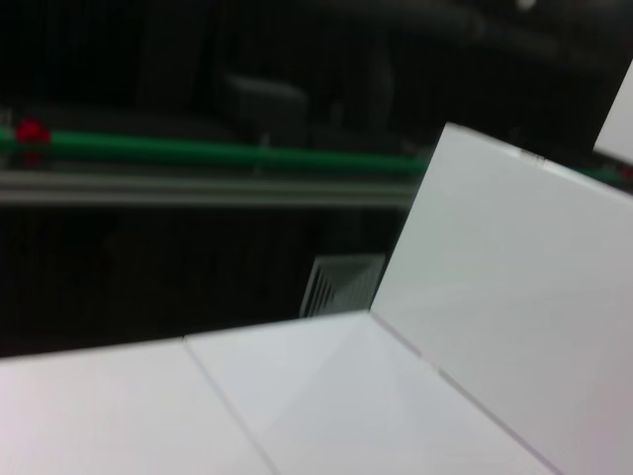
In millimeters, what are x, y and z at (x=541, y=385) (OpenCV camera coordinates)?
(316, 198, 829)

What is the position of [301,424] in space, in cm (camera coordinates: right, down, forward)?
(-1.2, 24.0, 79.2)

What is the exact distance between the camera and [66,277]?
6.763 ft

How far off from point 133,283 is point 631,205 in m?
1.803

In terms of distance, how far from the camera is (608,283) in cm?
76.1

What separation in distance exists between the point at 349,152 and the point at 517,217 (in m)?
1.673

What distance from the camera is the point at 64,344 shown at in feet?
7.222

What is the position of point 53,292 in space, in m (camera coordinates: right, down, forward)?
(-0.872, 0.176, 2.071)

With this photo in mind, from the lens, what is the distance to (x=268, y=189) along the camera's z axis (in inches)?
87.76

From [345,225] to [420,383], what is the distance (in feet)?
5.408

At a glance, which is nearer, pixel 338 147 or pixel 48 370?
pixel 48 370

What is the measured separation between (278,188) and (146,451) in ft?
5.327

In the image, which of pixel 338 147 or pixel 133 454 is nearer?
pixel 133 454

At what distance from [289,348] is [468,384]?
280mm

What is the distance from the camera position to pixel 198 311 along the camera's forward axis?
95.77 inches

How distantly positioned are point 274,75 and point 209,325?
41.07 inches

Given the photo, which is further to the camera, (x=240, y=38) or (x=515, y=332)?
(x=240, y=38)

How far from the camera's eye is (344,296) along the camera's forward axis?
9.215ft

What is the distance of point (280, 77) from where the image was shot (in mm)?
2371

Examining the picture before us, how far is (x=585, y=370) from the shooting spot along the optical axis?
30.76 inches

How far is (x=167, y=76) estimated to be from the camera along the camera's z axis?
7.180 feet

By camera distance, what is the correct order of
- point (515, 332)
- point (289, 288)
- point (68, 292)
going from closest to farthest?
point (515, 332) → point (68, 292) → point (289, 288)

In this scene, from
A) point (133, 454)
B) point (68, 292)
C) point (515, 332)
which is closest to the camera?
point (133, 454)
